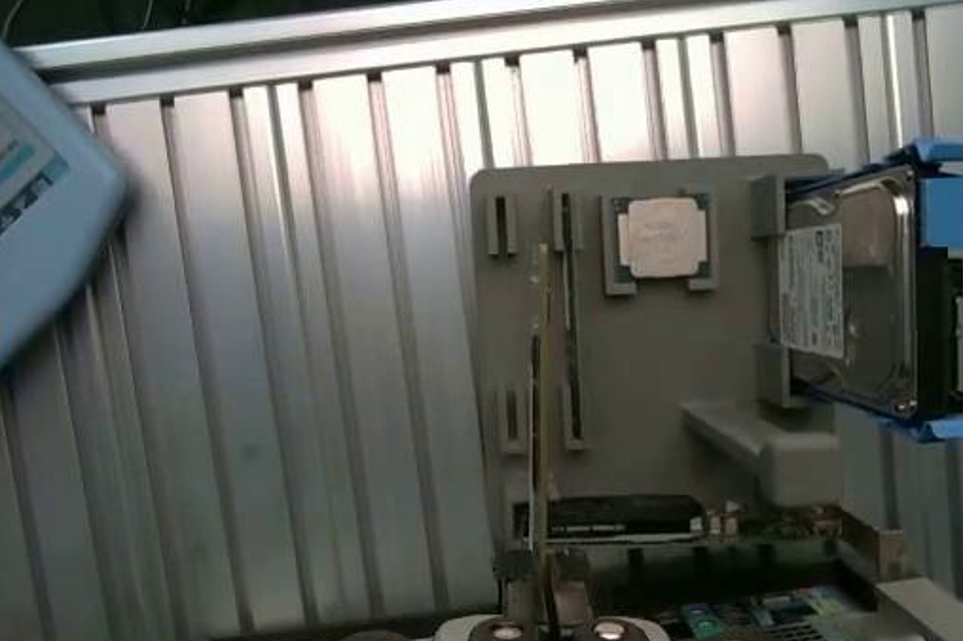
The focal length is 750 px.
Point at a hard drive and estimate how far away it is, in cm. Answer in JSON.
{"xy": [869, 272], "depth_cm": 31.0}
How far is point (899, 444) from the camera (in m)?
0.45
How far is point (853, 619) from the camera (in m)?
0.40
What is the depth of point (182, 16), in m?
1.23
